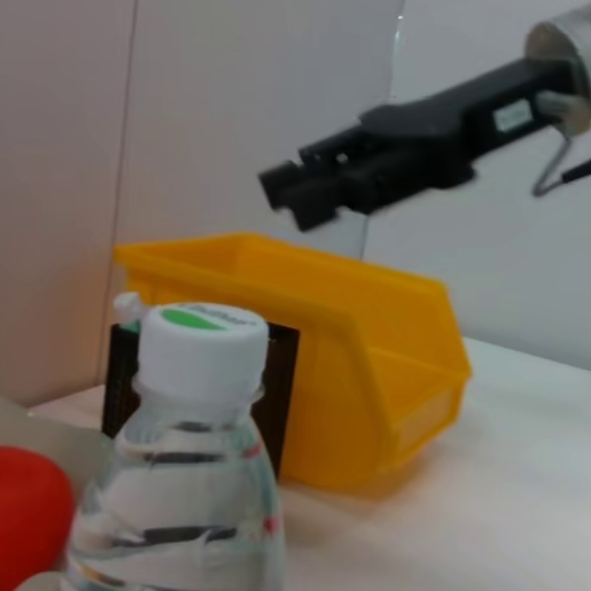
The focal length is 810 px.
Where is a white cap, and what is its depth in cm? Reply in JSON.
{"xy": [201, 353], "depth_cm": 20.1}
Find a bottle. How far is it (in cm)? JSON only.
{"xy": [181, 513], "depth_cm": 20.8}
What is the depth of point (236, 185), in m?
0.72
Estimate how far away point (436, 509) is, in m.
0.51
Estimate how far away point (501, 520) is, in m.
0.51
